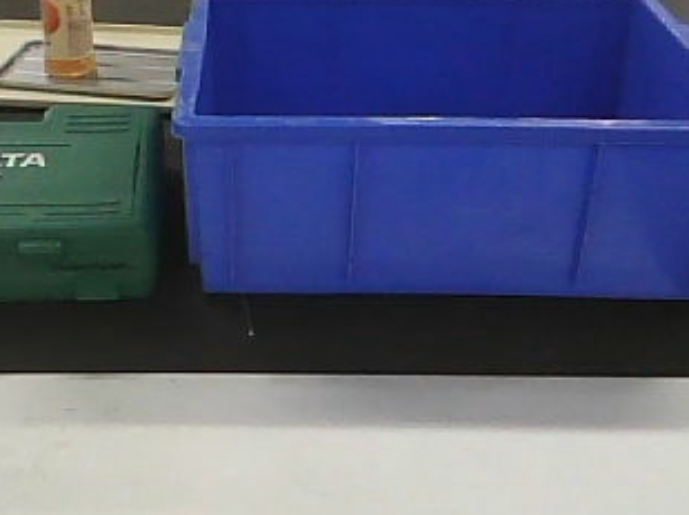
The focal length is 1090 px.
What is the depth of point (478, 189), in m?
0.884
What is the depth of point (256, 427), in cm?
86.0
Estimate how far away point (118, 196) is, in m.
0.963
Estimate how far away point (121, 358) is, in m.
0.920
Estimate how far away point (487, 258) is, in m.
0.917
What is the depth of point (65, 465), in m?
0.824
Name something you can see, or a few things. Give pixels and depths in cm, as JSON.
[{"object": "grey metal tray", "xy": [121, 69], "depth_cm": 138.7}, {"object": "large blue plastic bin", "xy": [365, 143], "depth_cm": 86.3}]
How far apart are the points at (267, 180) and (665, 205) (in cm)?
32.8
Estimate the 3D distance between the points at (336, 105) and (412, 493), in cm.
50.8
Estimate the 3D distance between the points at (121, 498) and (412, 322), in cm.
29.2
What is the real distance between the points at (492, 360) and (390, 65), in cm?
38.5
